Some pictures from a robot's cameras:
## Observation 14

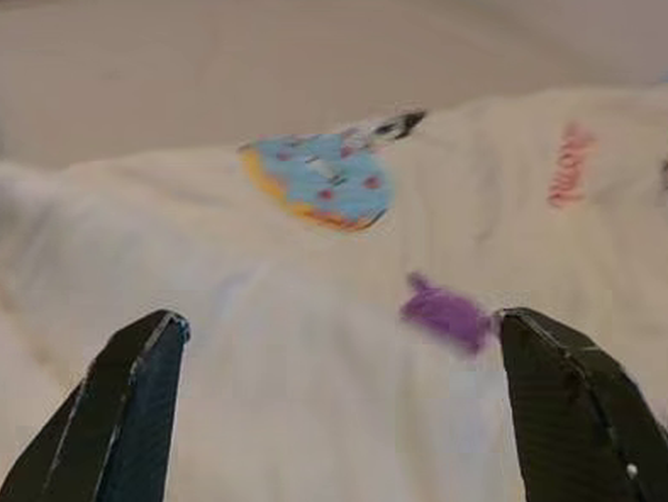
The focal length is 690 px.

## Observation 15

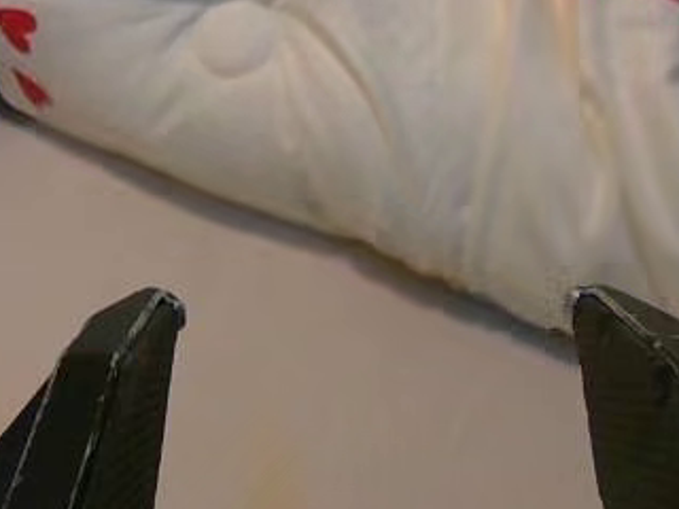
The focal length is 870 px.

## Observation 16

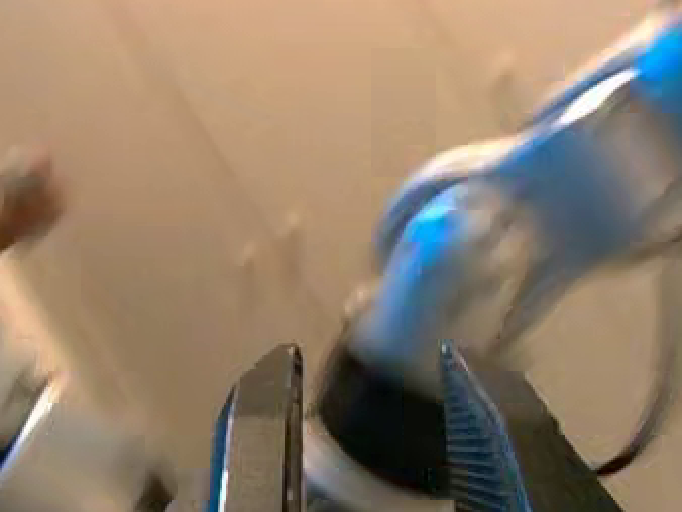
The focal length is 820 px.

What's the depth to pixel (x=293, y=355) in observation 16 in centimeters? 10.4 centimetres
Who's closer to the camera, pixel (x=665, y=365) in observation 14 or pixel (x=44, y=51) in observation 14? Pixel (x=665, y=365) in observation 14
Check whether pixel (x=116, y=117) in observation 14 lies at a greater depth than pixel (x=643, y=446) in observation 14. Yes
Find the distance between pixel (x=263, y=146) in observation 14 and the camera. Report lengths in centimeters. 67.8 centimetres
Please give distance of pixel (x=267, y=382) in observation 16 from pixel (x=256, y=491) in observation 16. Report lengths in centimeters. 1.8 centimetres
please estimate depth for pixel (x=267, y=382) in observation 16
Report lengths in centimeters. 9.5 centimetres
